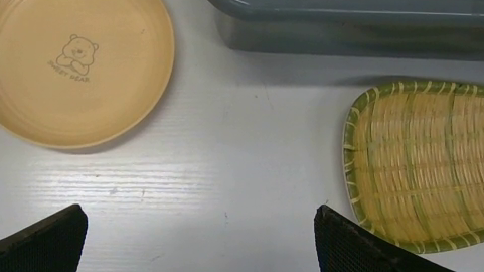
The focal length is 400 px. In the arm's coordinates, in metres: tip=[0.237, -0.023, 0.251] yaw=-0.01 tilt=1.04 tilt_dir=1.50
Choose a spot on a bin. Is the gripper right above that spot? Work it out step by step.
Bin: pixel (344, 17)
Spot straight below the gripper: (184, 220)
Gap right in the image ≈ 0.103 m
Gap up in the image ≈ 0.134 m
Image right, in the arm's axes = (cos(yaw), sin(yaw)) = (cos(-0.01), sin(-0.01)) = (1.000, -0.010)
Image up, in the arm's axes = (-sin(yaw), cos(yaw)) = (0.010, 1.000)
Move = gap right × image right + gap up × image up = 0.103 × (1.000, -0.010) + 0.134 × (0.010, 1.000) = (0.104, 0.133) m
New position = tip + move = (0.237, -0.023) + (0.104, 0.133) = (0.341, 0.110) m
Length of the move = √(0.104² + 0.133²) = 0.169 m
Lined up (within 0.02 m)? 0.169 ≥ 0.02, so no
